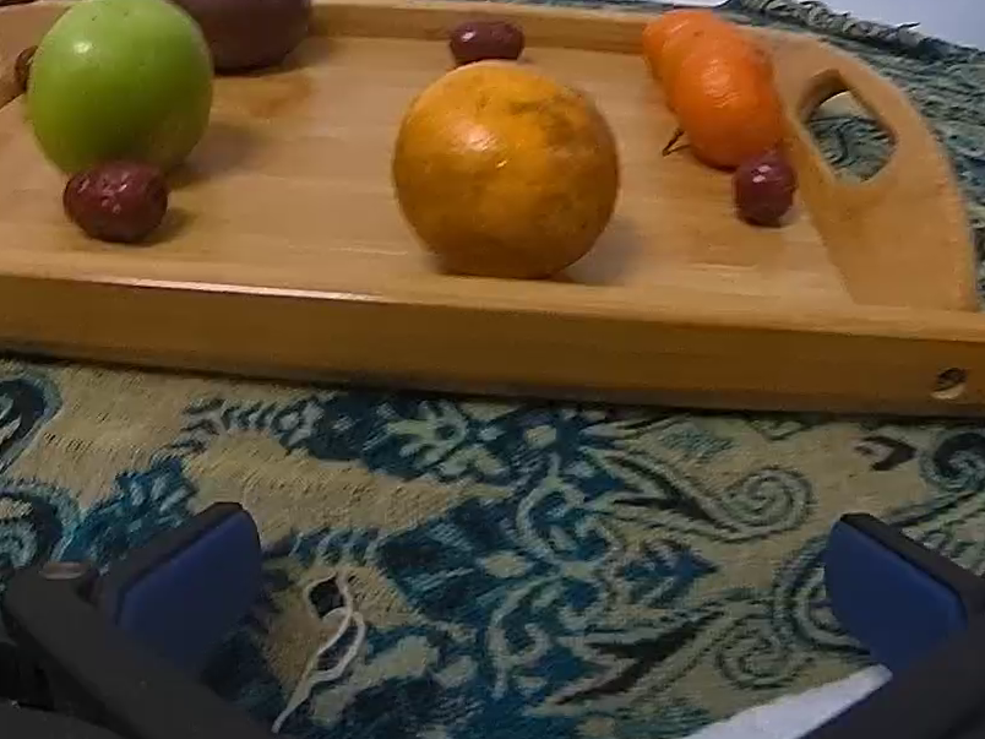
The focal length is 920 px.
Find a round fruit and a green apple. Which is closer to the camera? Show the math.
Round fruit: at (505, 162), depth: about 19.5 cm
Green apple: at (124, 79), depth: about 23.0 cm
Compare the depths: 19.5 < 23.0
Closer: round fruit
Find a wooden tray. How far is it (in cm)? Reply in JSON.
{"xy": [362, 300], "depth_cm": 18.3}
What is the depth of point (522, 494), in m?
0.179
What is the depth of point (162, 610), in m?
0.094
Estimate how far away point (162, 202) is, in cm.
22.5
